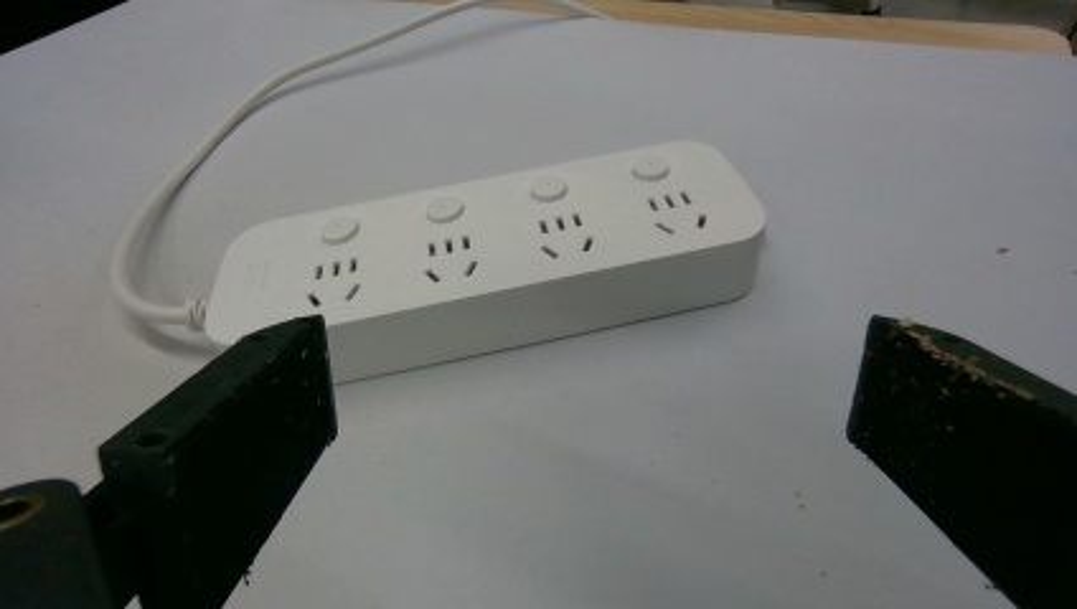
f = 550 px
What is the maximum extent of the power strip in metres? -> Looks like 0.197 m.
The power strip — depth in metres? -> About 0.193 m from the camera.
